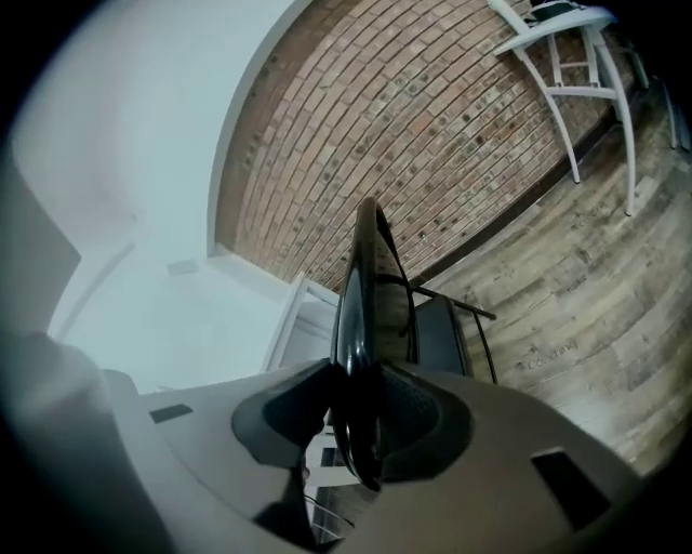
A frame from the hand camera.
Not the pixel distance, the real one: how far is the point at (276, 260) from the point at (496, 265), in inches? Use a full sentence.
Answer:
The point at (496, 265) lies at a distance from the point at (276, 260) of about 53.2 inches.
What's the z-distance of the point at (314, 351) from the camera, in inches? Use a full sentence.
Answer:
The point at (314, 351) is at a depth of 49.2 inches.
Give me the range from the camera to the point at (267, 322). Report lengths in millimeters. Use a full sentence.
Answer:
Seen from the camera, the point at (267, 322) lies at a depth of 1070 millimeters.
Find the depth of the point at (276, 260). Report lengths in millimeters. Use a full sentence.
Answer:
Measured from the camera, the point at (276, 260) is 1109 millimeters away.
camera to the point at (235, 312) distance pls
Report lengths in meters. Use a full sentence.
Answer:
Relative to the camera, the point at (235, 312) sits at a depth of 0.978 meters.
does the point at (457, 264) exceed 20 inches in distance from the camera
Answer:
yes
